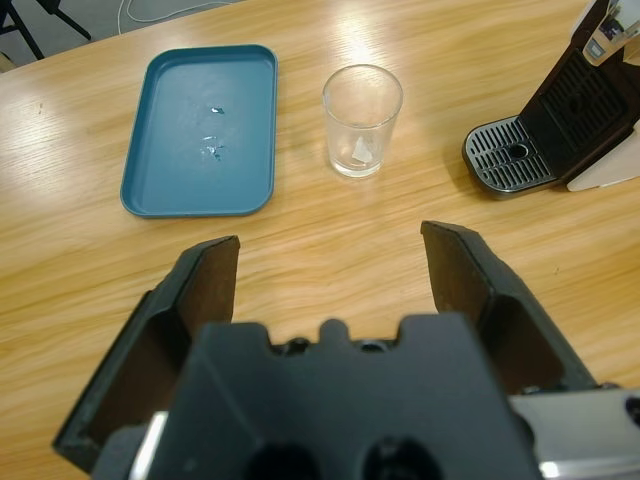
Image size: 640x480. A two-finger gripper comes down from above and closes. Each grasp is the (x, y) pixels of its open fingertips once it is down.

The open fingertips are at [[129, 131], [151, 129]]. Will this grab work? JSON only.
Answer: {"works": true}

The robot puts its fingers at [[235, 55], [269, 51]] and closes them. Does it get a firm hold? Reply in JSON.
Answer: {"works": false, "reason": "finger_hits_object"}

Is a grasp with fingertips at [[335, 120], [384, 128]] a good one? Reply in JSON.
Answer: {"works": false, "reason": "too_narrow"}

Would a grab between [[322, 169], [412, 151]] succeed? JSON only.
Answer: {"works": false, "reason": "slips"}

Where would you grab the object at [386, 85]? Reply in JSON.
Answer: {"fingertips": [[315, 110], [406, 117]]}

